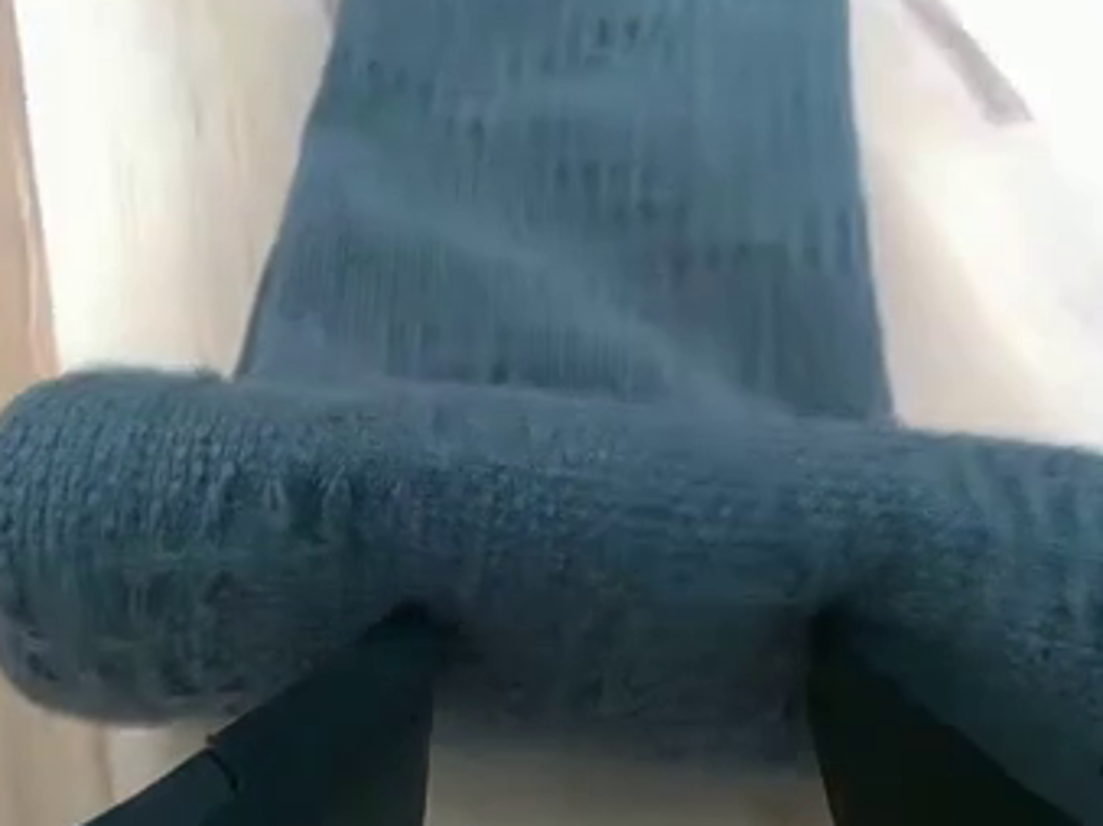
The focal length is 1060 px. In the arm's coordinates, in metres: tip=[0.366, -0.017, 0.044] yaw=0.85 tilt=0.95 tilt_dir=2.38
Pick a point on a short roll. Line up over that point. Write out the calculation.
Short roll: at (587, 590)
Going straight down, the gripper lands at: (637, 664)
Offset right in the image ≈ -0.006 m
Offset up in the image ≈ 0.005 m
Image right, in the arm's axes = (cos(yaw), sin(yaw)) = (cos(0.85), sin(0.85)) = (0.660, 0.751)
Image up, in the arm's axes = (-sin(yaw), cos(yaw)) = (-0.751, 0.660)
Move = offset right * image right + offset up * image up = -0.006 * (0.660, 0.751) + 0.005 * (-0.751, 0.660) = (-0.008, -0.001) m
Goal = tip + move = (0.366, -0.017) + (-0.008, -0.001) = (0.358, -0.018) m
Length of the move = sqrt((-0.008)^2 + (-0.001)^2) = 0.008 m
Lined up before the move (within 0.02 m)? 0.008 < 0.02, so yes
